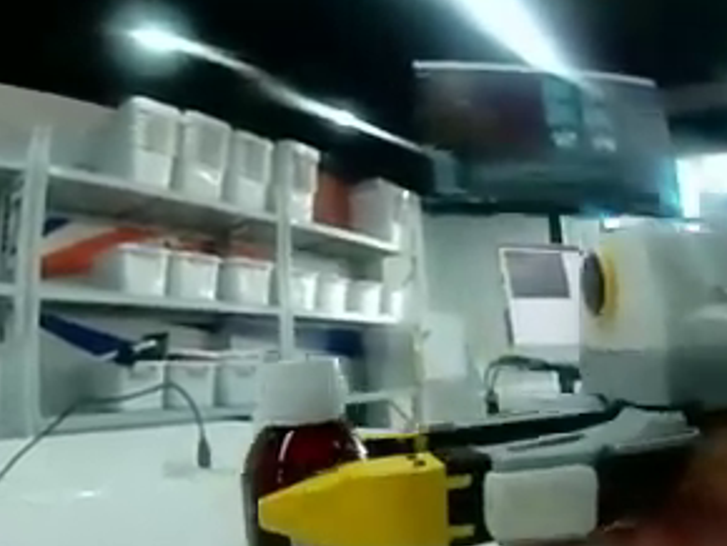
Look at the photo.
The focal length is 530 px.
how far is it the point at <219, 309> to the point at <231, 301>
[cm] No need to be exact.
12 centimetres.

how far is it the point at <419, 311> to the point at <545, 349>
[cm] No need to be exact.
349 centimetres.

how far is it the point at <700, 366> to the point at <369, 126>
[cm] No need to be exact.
438 centimetres.

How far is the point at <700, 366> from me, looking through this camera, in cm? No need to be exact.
14 centimetres.

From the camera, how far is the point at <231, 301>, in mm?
2770 millimetres.

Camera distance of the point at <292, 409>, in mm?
174 millimetres.

